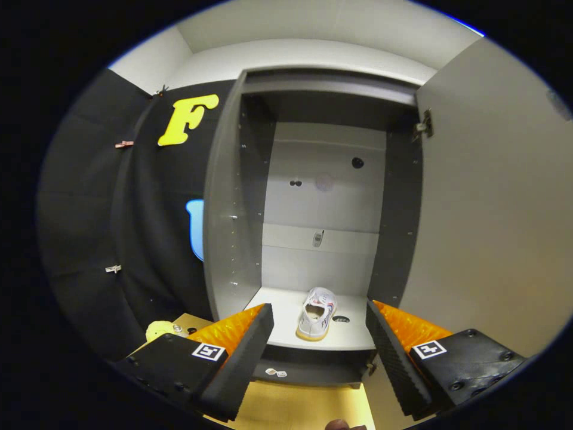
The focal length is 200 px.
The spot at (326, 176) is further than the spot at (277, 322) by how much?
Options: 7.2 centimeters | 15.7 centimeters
15.7 centimeters
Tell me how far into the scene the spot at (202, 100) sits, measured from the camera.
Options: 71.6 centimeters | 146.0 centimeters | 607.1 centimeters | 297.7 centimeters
71.6 centimeters
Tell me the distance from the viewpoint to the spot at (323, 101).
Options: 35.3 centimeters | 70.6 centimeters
35.3 centimeters
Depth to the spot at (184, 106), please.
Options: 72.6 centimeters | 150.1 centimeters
72.6 centimeters
